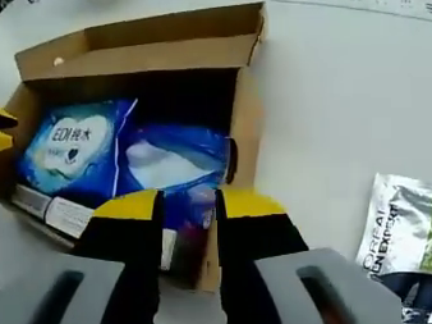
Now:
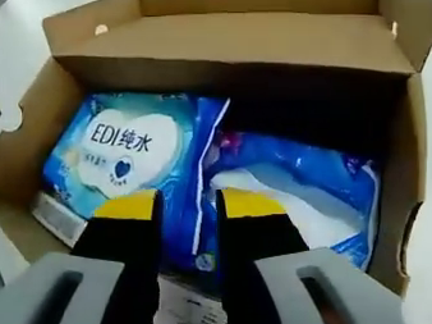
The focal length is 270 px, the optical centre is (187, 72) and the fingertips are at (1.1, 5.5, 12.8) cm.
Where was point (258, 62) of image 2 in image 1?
[151, 70]
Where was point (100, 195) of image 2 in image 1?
[60, 176]
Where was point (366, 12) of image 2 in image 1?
[253, 31]
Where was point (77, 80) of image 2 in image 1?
[40, 97]
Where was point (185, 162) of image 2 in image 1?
[110, 142]
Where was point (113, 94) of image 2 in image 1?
[66, 106]
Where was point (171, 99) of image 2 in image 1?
[104, 104]
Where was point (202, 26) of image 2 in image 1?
[128, 54]
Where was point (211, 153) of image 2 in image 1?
[125, 133]
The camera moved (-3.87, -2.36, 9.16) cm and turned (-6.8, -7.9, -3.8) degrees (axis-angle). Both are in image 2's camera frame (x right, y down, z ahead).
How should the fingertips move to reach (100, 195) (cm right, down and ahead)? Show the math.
Same point in image 1: (60, 176)
Lens distortion: significant, but it mostly cancels in the depth
With the camera's turn undone = (60, 176) rotated by (6.8, 7.9, 3.8) degrees = (102, 130)
Shift in y = 130 - 195 = -65 px
Pixels from centre = 130 - 72 = 58 px
Depth = (focal length * move down - pixels from centre * move ahead) / shift = (270 * (-2.36) - 58 * 9.16) / (-65) = (-637.2 - 531.28) / (-65) = -1168.48 / (-65) = 18.0 cm
Right of the camera: about -6.5 cm
Down from the camera: about 9.2 cm
From the fingertips = (right, down, depth) - fingertips = (-6.5, 9.2, 18.0) - (1.1, 5.5, 12.8) = (-7.6, 3.7, 5.2) cm
If I closed now, would that point be between the fingertips? no
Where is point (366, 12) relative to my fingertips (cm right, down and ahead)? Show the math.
Same point in image 1: (253, 31)
Lens distortion: too large to triangulate
Depth: about 21.2 cm
Right of the camera: about 17.0 cm
Down from the camera: about -5.7 cm
From the fingertips = (right, down, depth) - fingertips = (17.0, -5.7, 21.2) - (1.1, 5.5, 12.8) = (15.9, -11.2, 8.4) cm
If I closed now, would that point be between the fingertips? no
